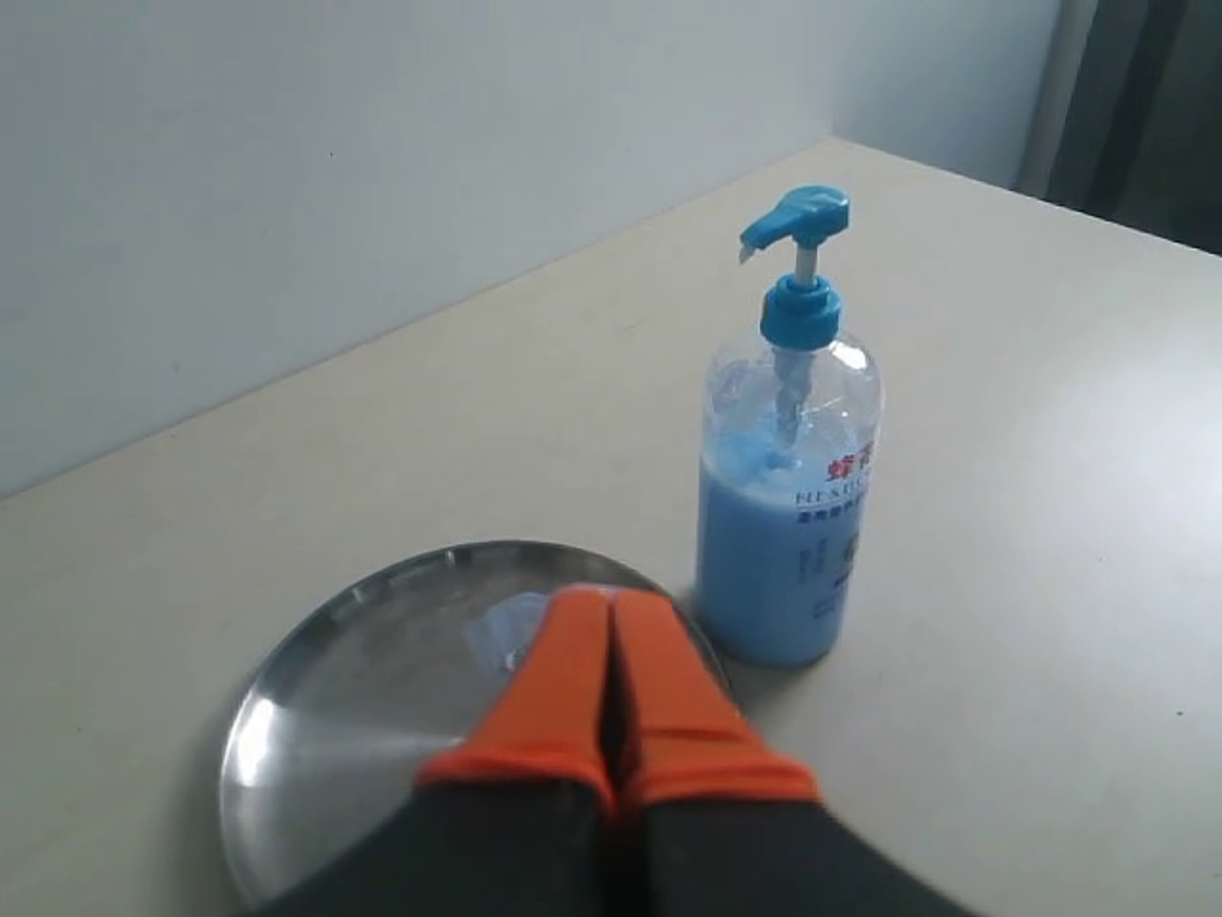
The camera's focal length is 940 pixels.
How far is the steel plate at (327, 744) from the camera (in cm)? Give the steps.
Actual size ≈ 22.7 cm
Opposite edges: (220, 826), (550, 543)
Size in the image = √((550 - 220)² + (826 - 543)²) = 435 px
Depth = focal length · actual size / size in the image = 940 · 22.7 / 435 = 49.1 cm
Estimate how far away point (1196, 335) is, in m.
0.75
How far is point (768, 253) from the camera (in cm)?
87.9
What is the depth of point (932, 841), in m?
0.44
